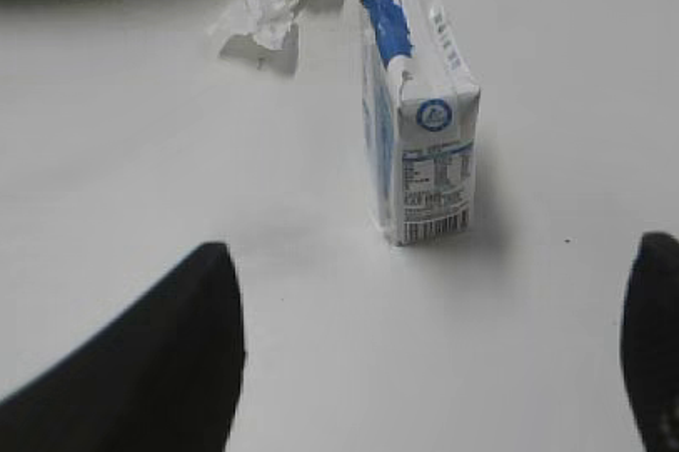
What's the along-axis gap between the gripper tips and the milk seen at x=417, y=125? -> 191 mm
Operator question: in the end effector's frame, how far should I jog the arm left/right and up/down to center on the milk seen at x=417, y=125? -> 5 mm left and 55 mm down
